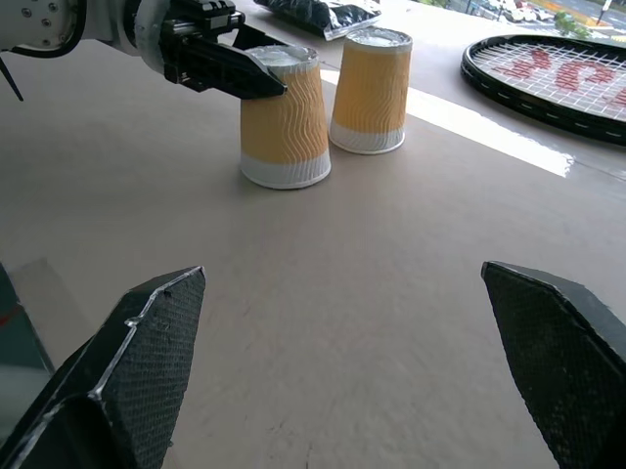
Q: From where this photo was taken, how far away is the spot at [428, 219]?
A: 10.6 inches
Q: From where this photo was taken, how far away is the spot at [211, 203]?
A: 10.9 inches
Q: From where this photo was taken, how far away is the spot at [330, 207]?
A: 10.9 inches
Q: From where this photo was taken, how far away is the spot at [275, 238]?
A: 10.0 inches
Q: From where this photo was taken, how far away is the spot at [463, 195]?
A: 11.3 inches
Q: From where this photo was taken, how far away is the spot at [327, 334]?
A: 7.9 inches
